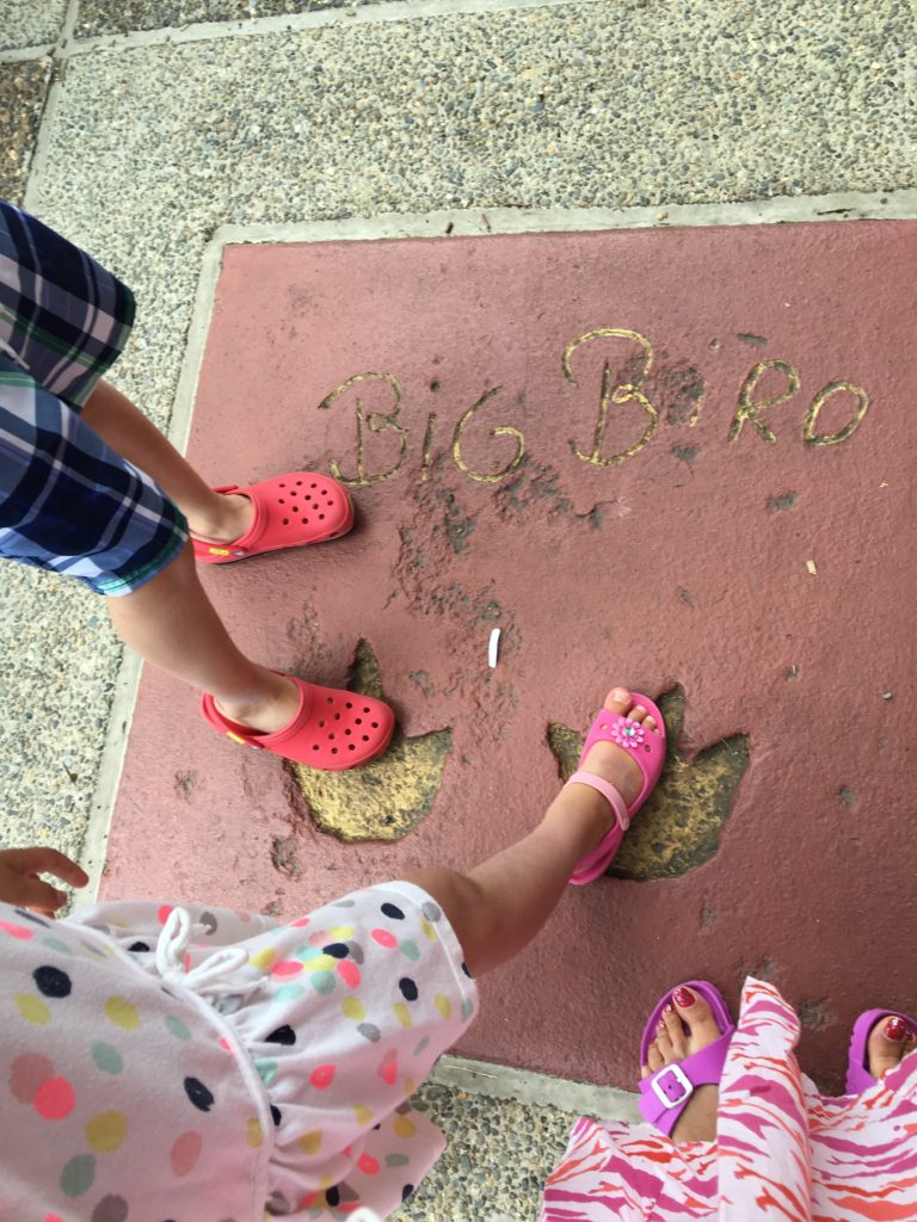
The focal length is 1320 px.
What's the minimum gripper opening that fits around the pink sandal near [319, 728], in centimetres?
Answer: 7.5 centimetres
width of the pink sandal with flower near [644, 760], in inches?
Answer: 2.6 inches
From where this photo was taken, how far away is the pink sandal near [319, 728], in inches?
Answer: 46.9 inches
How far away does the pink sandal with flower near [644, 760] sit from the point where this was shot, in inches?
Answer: 44.2 inches
